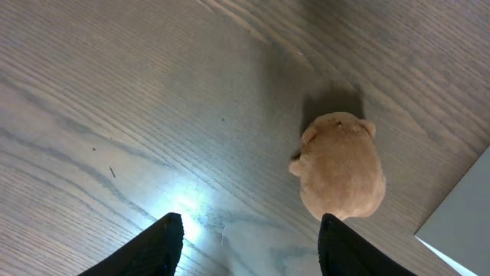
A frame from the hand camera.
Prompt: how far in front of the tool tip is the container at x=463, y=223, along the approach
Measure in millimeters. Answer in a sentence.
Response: Counting only the direction the gripper points, the container at x=463, y=223 is ahead of the jaw tips by 127 millimeters.

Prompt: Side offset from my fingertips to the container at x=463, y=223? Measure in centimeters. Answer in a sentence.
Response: I need to move sideways to line up with the container at x=463, y=223, and the move is 23.3 centimeters to the right.

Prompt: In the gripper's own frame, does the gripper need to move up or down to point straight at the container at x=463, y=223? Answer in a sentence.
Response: In the end effector's frame, pointing straight at the container at x=463, y=223 requires the gripper to move down.

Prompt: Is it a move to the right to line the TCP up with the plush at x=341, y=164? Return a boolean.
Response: True

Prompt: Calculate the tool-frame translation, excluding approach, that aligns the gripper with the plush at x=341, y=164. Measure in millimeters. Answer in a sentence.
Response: In the gripper's own frame, pointing the fingers straight at the plush at x=341, y=164 calls for a shift of 83 millimeters to the right and 44 millimeters down.

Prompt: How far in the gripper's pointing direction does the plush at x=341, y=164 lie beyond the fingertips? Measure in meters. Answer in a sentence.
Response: The approach depth from the fingertips to the plush at x=341, y=164 is about 0.115 meters.

